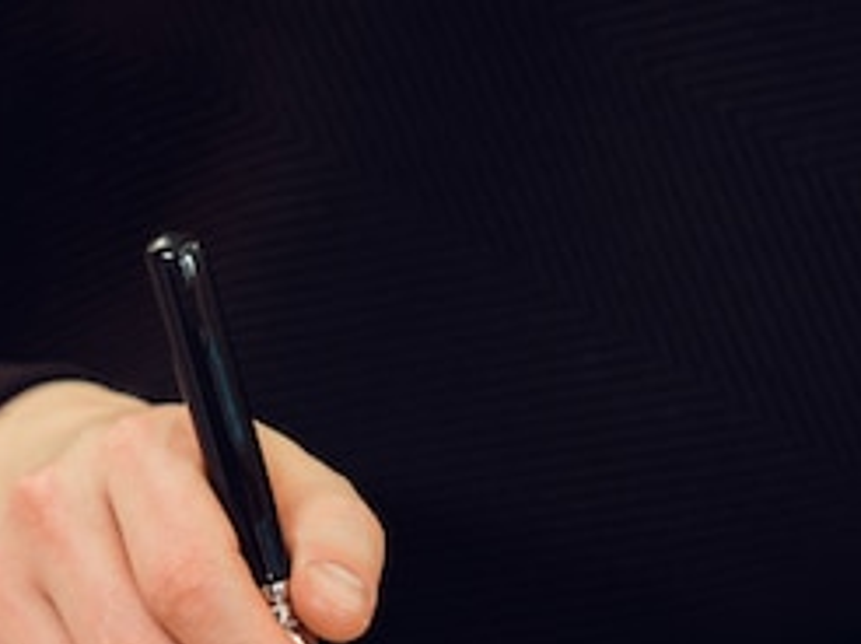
Input: What's the z-distance of the black brush handle from the camera?
Output: 79.0 centimetres.
Input: Would you mind estimating how wide the black brush handle is?
Output: 1.2 centimetres.
